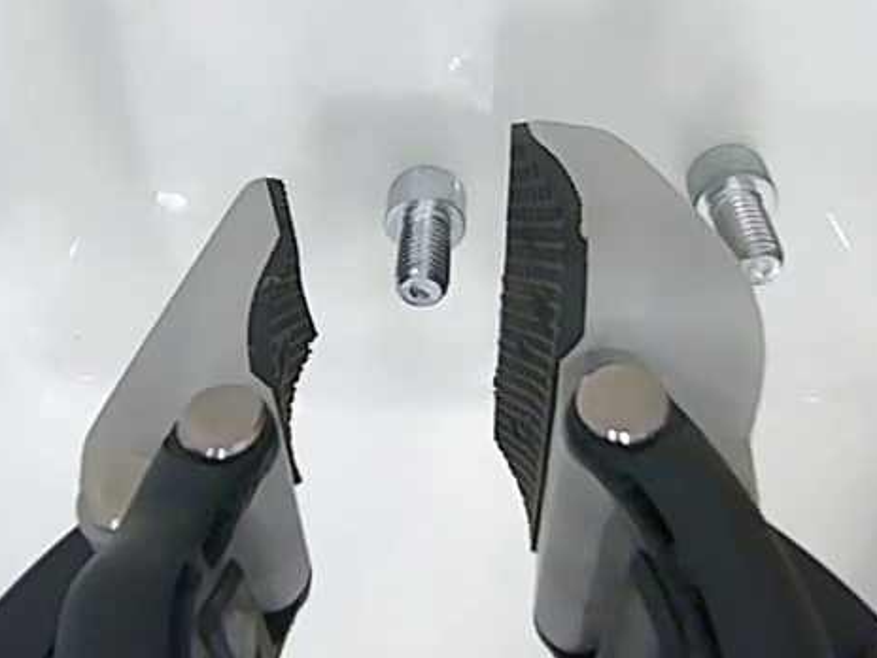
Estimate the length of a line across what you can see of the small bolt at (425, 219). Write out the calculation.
Physical size ~ 2.3 cm
Endpoints: (425, 165), (425, 307)
Apparent size = 307 - 165 = 142 px
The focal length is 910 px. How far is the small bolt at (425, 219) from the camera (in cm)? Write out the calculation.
Depth = focal length * physical size / apparent size = 910 * 2.3 / 142 = 14.7 cm
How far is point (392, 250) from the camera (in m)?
0.15
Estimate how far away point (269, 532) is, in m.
0.08
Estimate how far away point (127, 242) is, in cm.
15.5
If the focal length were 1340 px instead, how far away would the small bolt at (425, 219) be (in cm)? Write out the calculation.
Depth = focal length * physical size / apparent size = 1340 * 2.3 / 142 = 21.7 cm
